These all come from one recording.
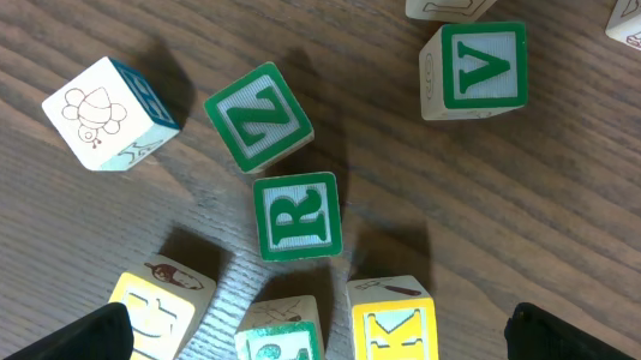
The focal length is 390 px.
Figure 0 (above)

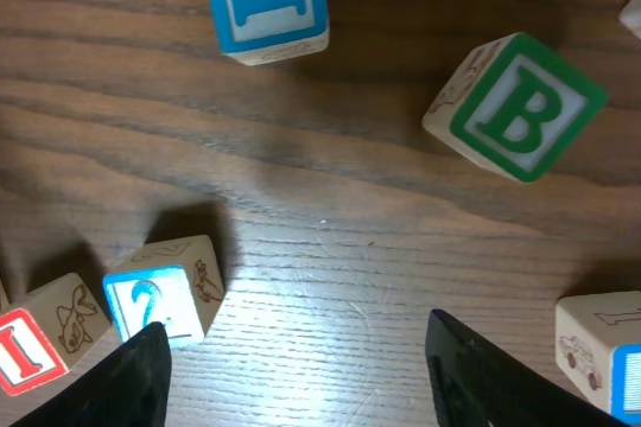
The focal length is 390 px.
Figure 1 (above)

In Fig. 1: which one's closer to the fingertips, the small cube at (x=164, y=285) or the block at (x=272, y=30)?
the small cube
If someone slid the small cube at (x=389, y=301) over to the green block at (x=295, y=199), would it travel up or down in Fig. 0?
up
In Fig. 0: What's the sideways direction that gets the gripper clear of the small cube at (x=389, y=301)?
left
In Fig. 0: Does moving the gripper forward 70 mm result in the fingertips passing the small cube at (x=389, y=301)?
yes
